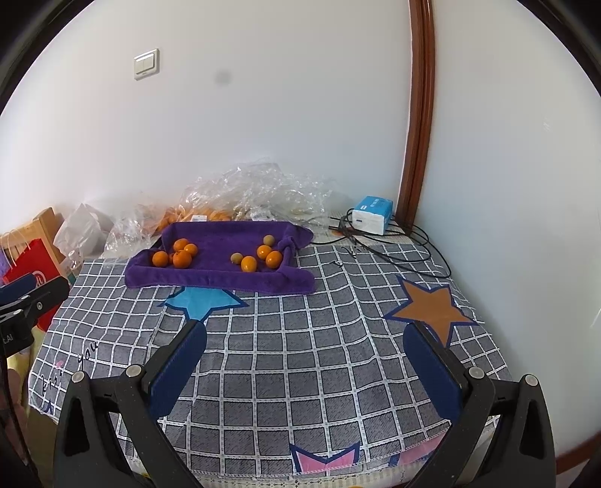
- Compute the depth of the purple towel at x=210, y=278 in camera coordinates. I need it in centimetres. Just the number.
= 40.3
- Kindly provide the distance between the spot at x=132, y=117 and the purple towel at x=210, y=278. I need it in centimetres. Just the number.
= 60.0
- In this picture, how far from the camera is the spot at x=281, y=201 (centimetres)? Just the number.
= 62.7
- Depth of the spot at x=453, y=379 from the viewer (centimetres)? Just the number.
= 6.0
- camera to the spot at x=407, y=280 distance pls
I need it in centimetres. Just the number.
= 43.9
